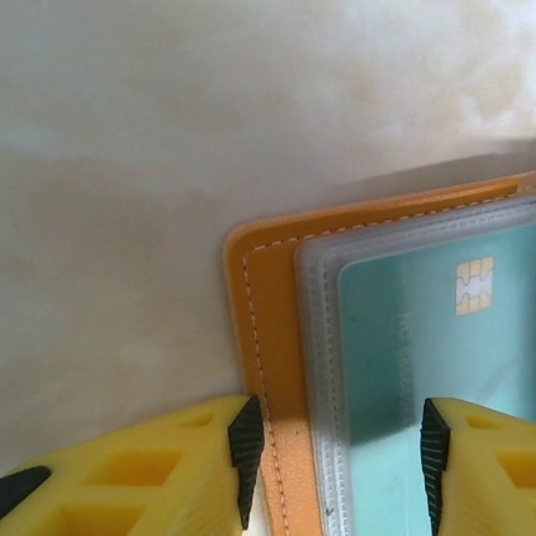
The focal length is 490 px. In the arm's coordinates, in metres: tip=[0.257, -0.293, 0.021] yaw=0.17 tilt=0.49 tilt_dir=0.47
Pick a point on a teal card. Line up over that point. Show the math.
Teal card: pixel (451, 317)
Going straight down, the gripper lands at: (340, 419)
Offset right in the image ~ 0.021 m
Offset up in the image ~ 0.019 m
Image right, in the arm's axes = (cos(yaw), sin(yaw)) = (cos(0.17), sin(0.17)) = (0.986, 0.169)
Image up, in the arm's axes = (-sin(yaw), cos(yaw)) = (-0.169, 0.986)
Move = offset right * image right + offset up * image up = 0.021 * (0.986, 0.169) + 0.019 * (-0.169, 0.986) = (0.017, 0.022) m
New position = tip + move = (0.257, -0.293) + (0.017, 0.022) = (0.274, -0.271) m
Distance to move = sqrt(0.017**2 + 0.022**2) = 0.028 m
Already lined up (within 0.02 m)? 0.028 >= 0.02, so no
